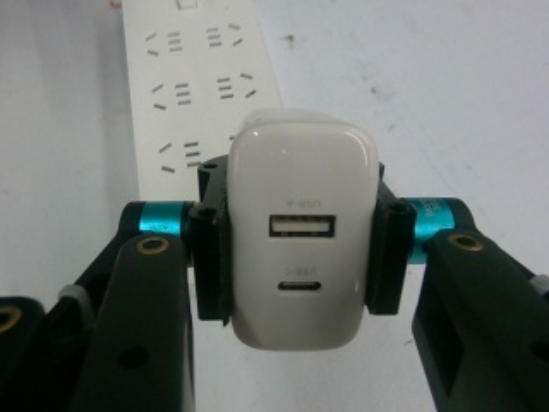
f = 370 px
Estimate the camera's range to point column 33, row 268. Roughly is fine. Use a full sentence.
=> Point column 33, row 268 appears at a camera distance of 20 cm.
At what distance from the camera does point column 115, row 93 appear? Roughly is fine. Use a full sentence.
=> The depth at point column 115, row 93 is 25 cm.
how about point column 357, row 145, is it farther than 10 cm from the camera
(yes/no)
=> no
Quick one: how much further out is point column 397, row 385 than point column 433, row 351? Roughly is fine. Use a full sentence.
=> Point column 397, row 385 is more remote from the camera than point column 433, row 351 by 12 cm.
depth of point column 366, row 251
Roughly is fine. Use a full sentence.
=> The camera is separated from point column 366, row 251 by 9 cm.
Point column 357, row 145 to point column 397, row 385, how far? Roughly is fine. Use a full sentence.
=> Point column 357, row 145 and point column 397, row 385 are 16 cm apart.
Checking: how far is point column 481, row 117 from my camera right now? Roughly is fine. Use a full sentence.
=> The depth of point column 481, row 117 is 27 cm.
